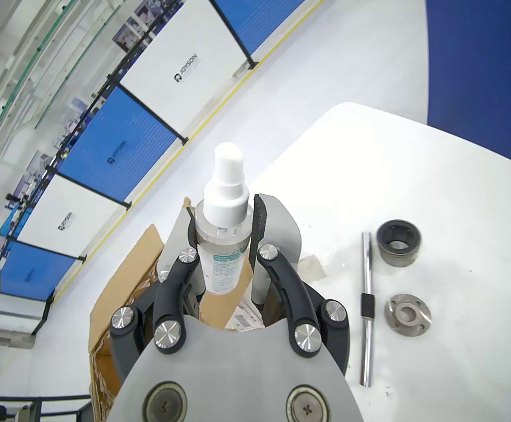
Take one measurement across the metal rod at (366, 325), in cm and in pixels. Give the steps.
Actual size: about 22.1 cm
Endpoints: (366, 386), (368, 232)
Size in pixels = sqrt((368 - 366)^2 + (386 - 232)^2) = 154 px
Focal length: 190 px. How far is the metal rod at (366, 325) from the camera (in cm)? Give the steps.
Depth = focal length * actual size / size in pixels = 190 * 22.1 / 154 = 27.3 cm
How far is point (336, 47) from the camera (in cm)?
166.9
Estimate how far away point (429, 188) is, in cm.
29.4
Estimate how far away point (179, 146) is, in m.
2.829
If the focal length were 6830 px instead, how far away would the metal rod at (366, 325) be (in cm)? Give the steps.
Depth = focal length * actual size / size in pixels = 6830 * 22.1 / 154 = 980.1 cm
